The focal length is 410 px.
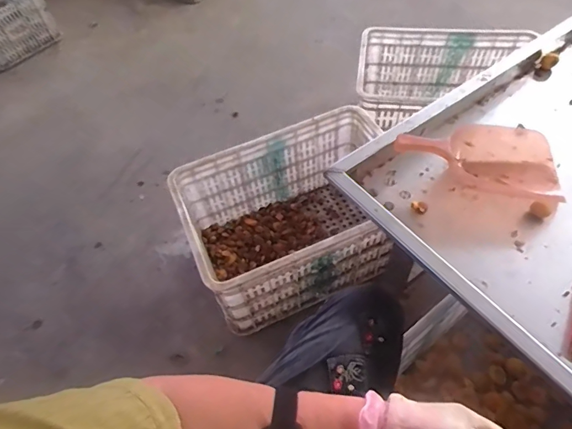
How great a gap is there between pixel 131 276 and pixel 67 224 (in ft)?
1.095

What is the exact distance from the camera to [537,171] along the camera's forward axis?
2.513 feet

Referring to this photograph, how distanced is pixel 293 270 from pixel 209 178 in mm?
345

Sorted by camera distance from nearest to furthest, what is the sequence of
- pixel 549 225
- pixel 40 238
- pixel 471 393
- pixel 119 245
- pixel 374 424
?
pixel 374 424 → pixel 549 225 → pixel 471 393 → pixel 119 245 → pixel 40 238

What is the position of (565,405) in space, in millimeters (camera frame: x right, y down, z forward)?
(588, 403, 873)

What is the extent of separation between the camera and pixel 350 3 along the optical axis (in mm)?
2032

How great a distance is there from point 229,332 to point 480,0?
203.9 cm

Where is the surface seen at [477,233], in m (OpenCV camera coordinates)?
(0.352, 0.036, 0.763)

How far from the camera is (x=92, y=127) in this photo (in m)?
1.586

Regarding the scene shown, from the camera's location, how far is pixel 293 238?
1.179 m

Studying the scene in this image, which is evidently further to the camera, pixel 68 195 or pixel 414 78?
pixel 68 195

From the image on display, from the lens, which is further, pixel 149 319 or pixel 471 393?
pixel 149 319

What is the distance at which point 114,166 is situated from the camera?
1.563 m

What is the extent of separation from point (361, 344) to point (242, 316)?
1.392 feet

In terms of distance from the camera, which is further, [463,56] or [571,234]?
[463,56]

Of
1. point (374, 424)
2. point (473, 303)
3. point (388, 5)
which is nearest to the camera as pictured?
point (374, 424)

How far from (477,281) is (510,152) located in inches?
11.84

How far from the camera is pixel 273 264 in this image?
0.835 metres

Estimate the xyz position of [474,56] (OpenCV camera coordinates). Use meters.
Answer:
(0.608, -0.511, 1.333)

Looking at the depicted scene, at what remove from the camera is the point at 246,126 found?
5.365ft

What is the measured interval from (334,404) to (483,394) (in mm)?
664

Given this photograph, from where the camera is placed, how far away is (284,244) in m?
1.169

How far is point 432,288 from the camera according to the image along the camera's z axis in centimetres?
103.4
